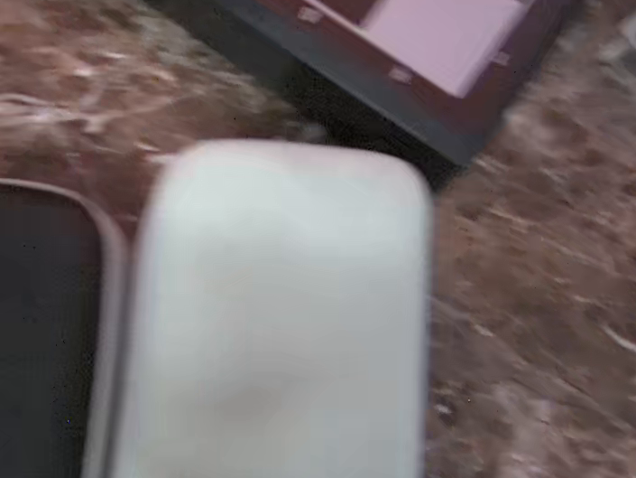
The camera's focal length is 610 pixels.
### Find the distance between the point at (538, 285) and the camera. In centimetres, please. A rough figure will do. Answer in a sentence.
The camera's distance to the point at (538, 285) comes out to 23 cm.

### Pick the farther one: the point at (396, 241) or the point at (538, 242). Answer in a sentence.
Between the point at (396, 241) and the point at (538, 242), the one lying at greater depth is the point at (538, 242).

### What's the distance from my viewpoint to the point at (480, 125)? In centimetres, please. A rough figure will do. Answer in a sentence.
The distance from the camera to the point at (480, 125) is 21 cm.

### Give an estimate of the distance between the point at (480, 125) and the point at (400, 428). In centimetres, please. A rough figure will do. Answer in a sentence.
As the crow flies, the point at (480, 125) to the point at (400, 428) is 9 cm.

